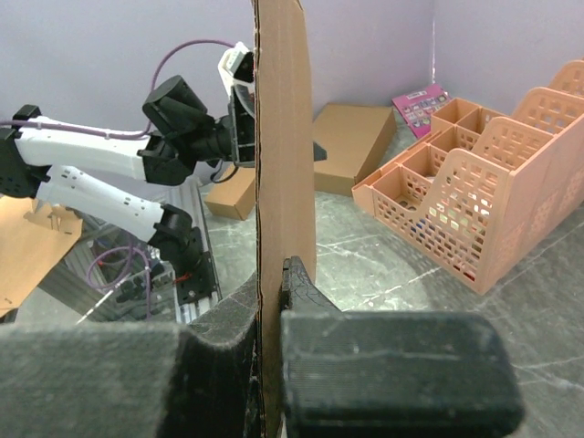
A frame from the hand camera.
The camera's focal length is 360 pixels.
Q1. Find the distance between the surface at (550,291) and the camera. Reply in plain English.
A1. That's 56.5 centimeters.

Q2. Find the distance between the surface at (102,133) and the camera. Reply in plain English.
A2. That's 52.8 centimeters.

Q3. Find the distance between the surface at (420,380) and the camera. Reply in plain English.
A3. That's 3.1 centimeters.

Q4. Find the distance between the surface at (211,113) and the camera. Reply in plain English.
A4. That's 88.7 centimeters.

